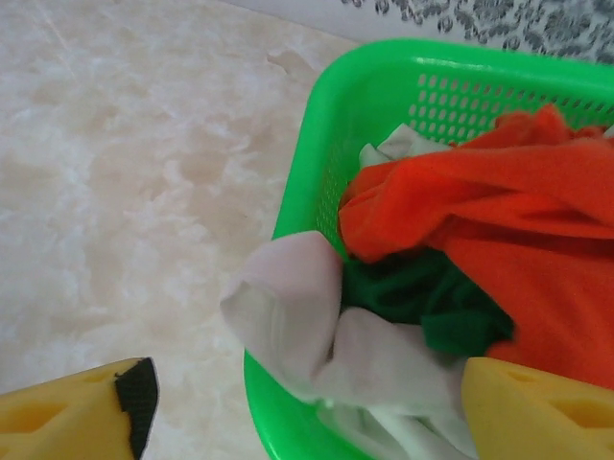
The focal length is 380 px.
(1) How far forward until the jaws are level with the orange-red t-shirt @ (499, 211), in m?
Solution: 0.045 m
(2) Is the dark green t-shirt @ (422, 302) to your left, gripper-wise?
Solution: No
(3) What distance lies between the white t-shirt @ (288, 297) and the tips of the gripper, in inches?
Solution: 2.1 in
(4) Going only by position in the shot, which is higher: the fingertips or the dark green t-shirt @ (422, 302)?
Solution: The dark green t-shirt @ (422, 302)
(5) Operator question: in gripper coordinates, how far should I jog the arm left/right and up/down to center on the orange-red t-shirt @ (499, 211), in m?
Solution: 0.062 m right; 0.026 m up
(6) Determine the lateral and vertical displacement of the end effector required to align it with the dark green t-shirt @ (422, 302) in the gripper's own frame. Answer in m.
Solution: 0.052 m right; 0.030 m down
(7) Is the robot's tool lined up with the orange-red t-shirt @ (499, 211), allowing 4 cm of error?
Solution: No
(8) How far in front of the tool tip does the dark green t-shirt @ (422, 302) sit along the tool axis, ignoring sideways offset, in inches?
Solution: 2.8 in
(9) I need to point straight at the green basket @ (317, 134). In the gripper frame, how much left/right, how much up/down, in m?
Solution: 0.006 m right; 0.030 m up
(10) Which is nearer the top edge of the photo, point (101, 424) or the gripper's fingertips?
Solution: The gripper's fingertips
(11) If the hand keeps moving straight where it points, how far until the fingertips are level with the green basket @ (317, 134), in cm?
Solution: 14.8 cm
